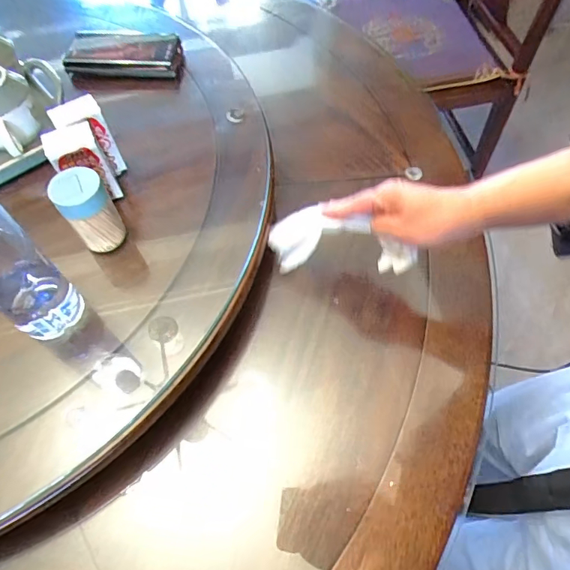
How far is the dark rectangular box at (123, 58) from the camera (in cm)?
64.0
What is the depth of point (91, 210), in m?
0.434
